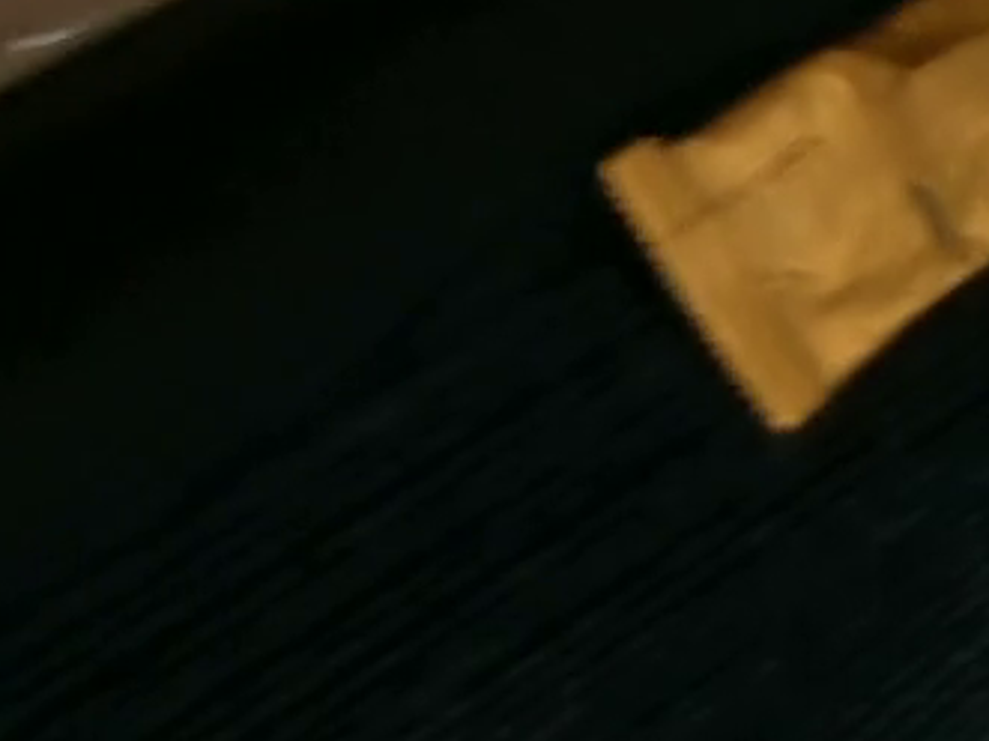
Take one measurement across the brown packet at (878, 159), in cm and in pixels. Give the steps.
Physical span ≈ 4.9 cm
Edge pixels: (816, 53), (952, 286)
Apparent span = √((952 - 816)² + (286 - 53)²) = 270 px
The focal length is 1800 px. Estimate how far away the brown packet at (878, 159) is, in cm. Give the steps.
Distance from the camera = focal length × physical span / apparent span = 1800 × 4.9 / 270 = 32.7 cm
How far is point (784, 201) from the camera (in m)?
0.321
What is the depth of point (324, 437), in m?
0.298
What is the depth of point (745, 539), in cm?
30.9
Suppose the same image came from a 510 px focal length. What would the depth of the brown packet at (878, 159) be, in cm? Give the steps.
Distance from the camera = focal length × physical span / apparent span = 510 × 4.9 / 270 = 9.3 cm
